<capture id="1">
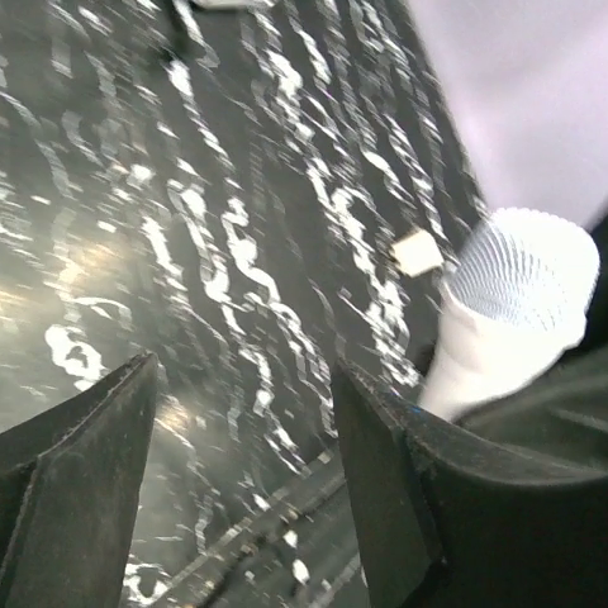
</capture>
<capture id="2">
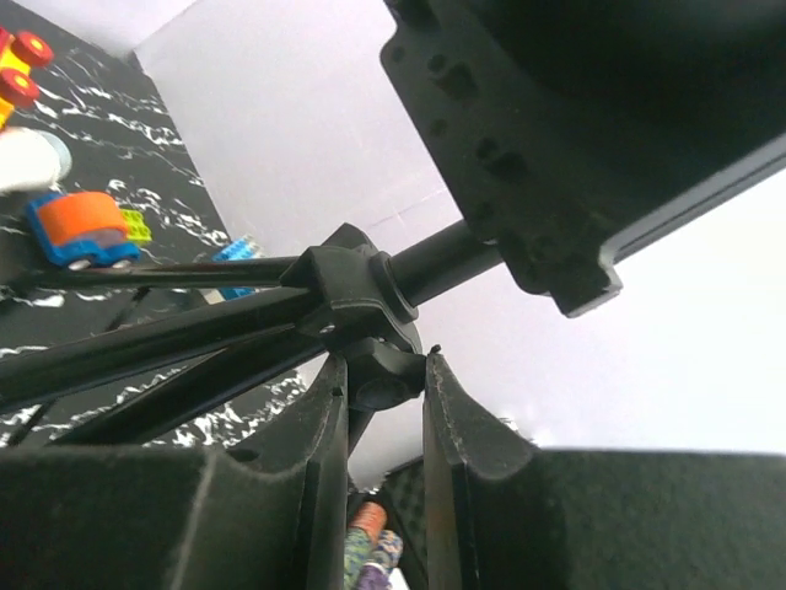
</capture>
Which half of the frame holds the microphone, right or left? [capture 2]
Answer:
left
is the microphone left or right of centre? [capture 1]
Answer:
right
